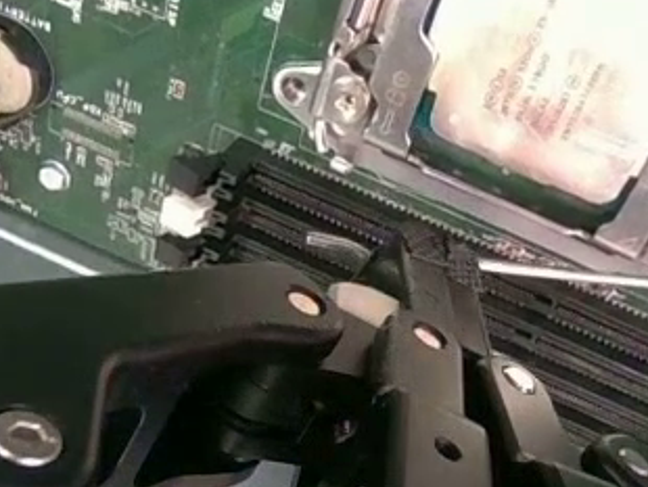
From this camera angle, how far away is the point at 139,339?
0.088 meters

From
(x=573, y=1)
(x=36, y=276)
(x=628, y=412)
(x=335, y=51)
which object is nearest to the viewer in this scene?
(x=573, y=1)

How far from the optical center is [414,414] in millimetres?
93

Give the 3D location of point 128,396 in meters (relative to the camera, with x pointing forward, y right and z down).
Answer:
(0.087, -0.021, 0.016)

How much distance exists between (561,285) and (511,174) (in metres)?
0.029

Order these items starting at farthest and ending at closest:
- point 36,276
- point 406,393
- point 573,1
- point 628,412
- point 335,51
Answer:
point 36,276
point 628,412
point 335,51
point 573,1
point 406,393

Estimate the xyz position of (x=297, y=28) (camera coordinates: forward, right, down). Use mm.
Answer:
(167, -5, -42)

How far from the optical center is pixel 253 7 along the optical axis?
16.8 centimetres

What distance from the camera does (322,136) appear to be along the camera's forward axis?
170mm

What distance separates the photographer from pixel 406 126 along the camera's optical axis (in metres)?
0.161

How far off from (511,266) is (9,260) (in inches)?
4.75

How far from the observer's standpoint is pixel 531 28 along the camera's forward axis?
0.471 ft

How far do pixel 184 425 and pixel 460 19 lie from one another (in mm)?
86

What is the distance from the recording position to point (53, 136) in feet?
0.659

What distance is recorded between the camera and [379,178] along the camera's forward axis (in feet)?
0.575

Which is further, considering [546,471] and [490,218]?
[490,218]

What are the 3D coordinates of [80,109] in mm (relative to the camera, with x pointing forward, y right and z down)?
(194, -55, -30)

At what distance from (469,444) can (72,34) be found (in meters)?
0.134

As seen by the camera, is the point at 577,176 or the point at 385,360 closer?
the point at 385,360

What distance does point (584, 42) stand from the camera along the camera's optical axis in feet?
0.464

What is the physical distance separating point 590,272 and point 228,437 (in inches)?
3.71

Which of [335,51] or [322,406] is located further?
[335,51]
